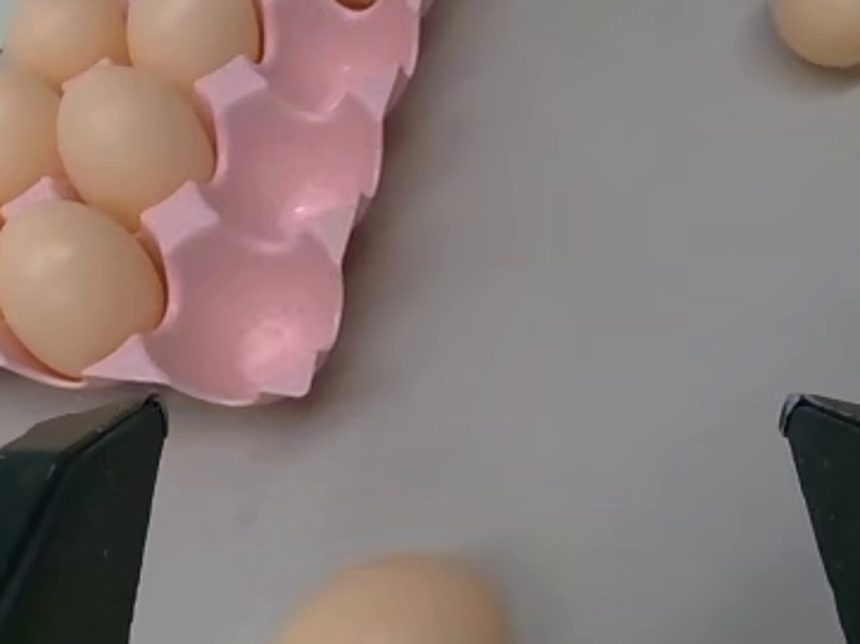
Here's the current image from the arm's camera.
To reach the tan-orange egg at (x=79, y=286) from the image centre, should the gripper move away from or towards the image's right edge?
=> Away from
The tan-orange egg at (x=79, y=286) would fall on which page of a book spread, left or right, if the image is printed mirrored?
=> Right
Which way should the pink egg carton at (x=248, y=243) slide to reach the farther side edge of the photo, right or left?
=> Right
